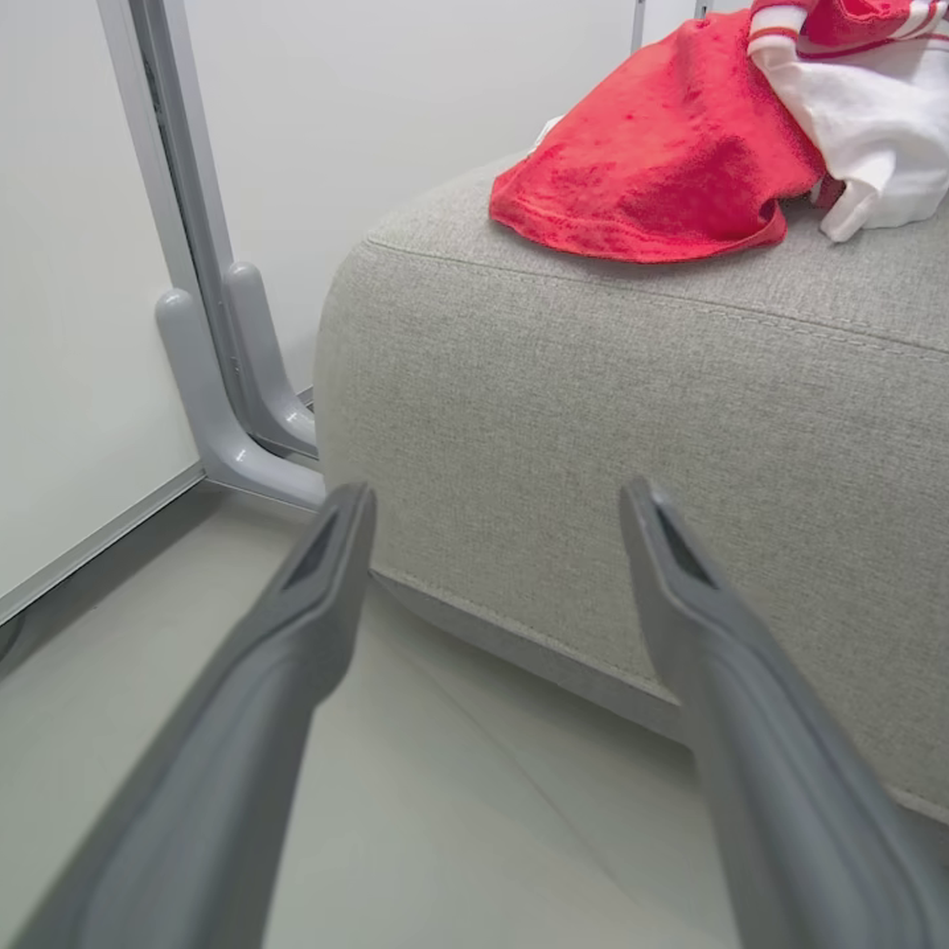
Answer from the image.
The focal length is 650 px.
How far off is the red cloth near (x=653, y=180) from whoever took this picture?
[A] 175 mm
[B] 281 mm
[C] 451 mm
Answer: B
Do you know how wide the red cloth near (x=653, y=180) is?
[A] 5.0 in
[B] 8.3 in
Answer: A
